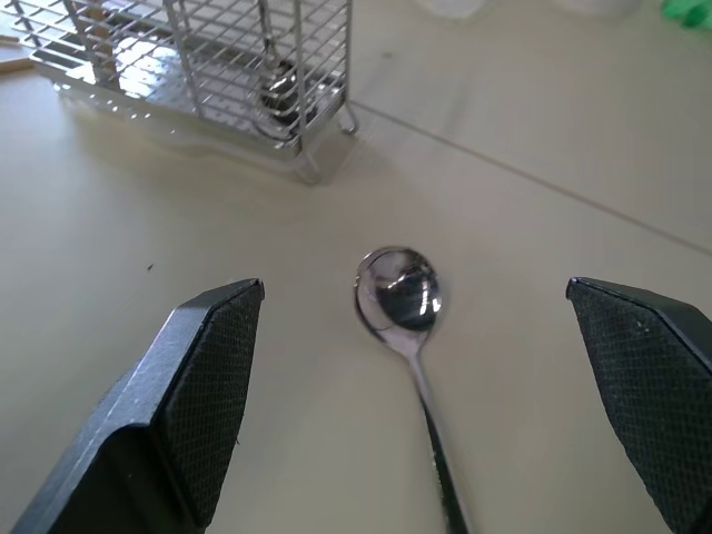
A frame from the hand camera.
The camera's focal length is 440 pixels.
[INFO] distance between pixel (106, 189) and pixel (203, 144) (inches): 2.6
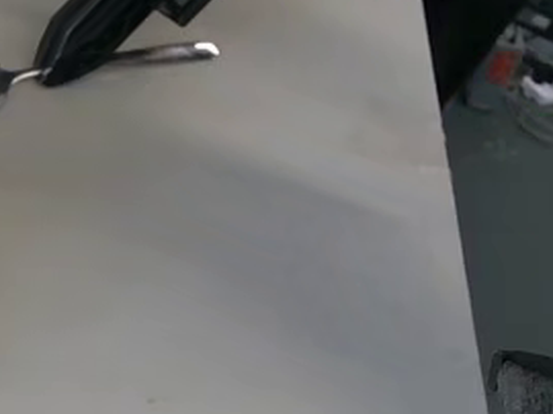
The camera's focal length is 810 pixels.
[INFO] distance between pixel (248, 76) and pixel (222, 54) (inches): 1.0
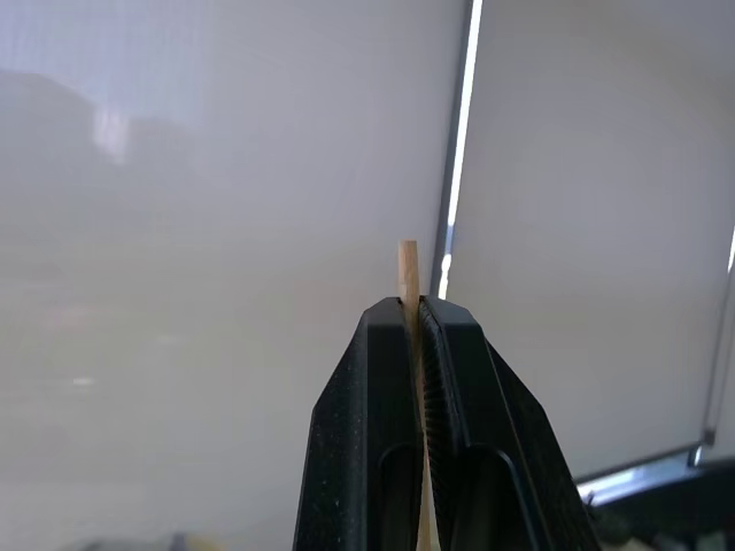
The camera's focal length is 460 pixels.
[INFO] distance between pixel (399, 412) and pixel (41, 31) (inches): 21.8
